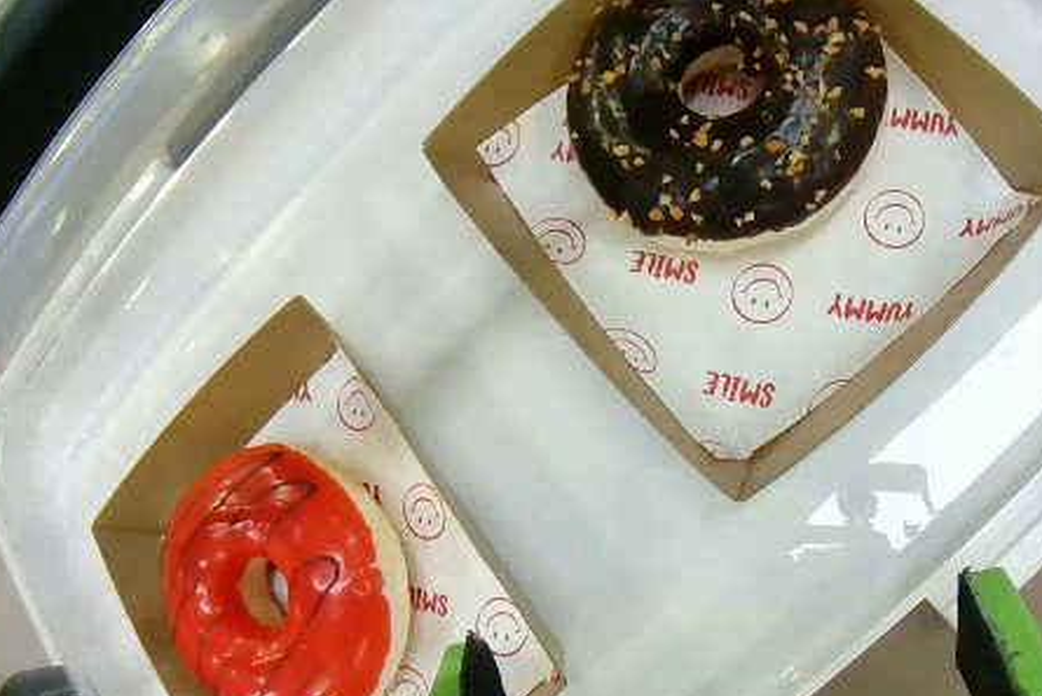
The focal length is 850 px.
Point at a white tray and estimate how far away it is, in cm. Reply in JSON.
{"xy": [703, 612], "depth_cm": 23.4}
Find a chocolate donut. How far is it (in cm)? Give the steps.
Position in the image: (682, 174)
Endpoints: (567, 100), (887, 83)
Apparent span = √((887 - 567)² + (100 - 83)²) = 320 px
Real span ≈ 9.0 cm
Depth = focal length × real span / apparent span = 850 × 9.0 / 320 = 23.9 cm
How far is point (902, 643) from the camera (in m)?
0.225
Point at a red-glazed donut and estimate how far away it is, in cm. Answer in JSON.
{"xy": [303, 678], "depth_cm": 22.9}
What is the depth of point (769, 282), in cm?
24.1
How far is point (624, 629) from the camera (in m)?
0.238
